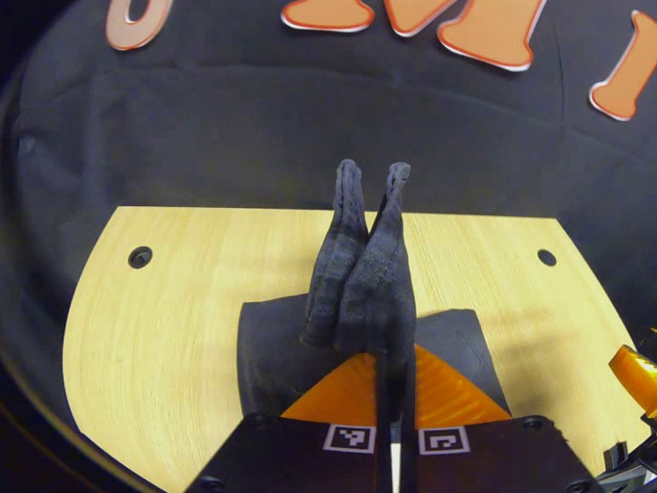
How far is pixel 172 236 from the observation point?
50.4cm

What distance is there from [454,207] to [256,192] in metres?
0.418

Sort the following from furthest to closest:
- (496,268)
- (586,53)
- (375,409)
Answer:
1. (496,268)
2. (586,53)
3. (375,409)

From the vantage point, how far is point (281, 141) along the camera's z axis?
1.400 feet

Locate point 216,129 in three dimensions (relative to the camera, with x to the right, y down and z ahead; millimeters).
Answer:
(-188, -200, 397)

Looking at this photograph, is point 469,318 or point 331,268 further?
point 469,318

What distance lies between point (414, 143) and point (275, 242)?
314 millimetres

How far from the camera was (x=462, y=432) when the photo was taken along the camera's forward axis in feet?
0.203

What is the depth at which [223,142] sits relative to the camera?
16.49 inches

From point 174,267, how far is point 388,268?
1.505 feet

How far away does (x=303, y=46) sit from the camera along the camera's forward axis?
0.294 meters

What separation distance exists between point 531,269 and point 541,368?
25.9 cm

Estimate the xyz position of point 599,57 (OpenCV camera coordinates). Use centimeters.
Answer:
(39.9, -34.6, 19.3)

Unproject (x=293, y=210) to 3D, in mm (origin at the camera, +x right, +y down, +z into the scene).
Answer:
(-72, -80, 567)

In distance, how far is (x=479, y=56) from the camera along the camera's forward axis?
11.18 inches

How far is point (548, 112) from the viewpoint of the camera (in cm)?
32.6

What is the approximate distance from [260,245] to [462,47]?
492 millimetres

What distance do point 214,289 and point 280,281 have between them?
0.371 ft

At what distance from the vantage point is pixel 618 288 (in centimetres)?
63.2

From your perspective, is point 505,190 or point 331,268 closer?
point 331,268

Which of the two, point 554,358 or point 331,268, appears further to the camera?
point 554,358

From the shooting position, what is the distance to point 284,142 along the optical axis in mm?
430

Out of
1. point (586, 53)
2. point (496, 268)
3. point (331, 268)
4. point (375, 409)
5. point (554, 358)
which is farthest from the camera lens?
point (496, 268)
